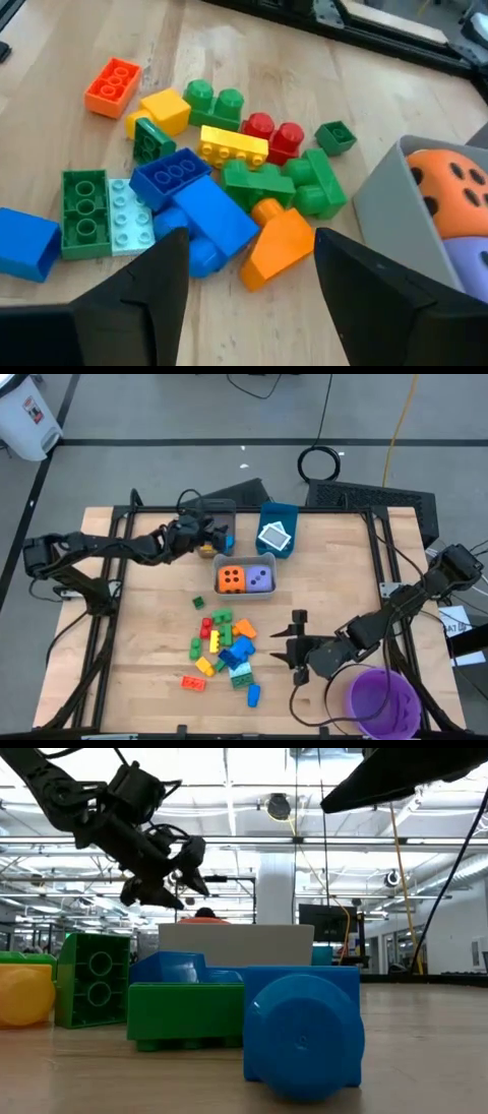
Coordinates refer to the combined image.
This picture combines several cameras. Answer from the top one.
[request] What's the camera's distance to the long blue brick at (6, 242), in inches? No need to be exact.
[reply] 7 in
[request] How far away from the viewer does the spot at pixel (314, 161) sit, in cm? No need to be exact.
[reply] 32 cm
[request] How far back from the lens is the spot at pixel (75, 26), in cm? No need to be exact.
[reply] 37 cm
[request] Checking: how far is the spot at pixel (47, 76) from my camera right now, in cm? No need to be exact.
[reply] 31 cm
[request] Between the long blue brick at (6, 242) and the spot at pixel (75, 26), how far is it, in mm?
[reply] 291 mm
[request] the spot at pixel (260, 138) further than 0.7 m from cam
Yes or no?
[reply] no
